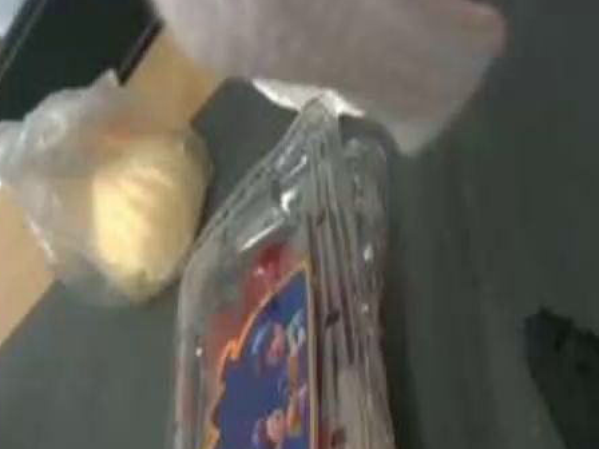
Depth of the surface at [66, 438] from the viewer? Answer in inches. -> 15.2 in or so.
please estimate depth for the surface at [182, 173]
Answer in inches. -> It's 14.5 in away.
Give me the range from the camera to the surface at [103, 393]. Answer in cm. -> 37.6 cm from the camera.
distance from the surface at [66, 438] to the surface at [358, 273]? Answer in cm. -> I get 23.2 cm.
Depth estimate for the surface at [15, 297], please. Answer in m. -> Close to 0.571 m.
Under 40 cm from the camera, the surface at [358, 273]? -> Yep.
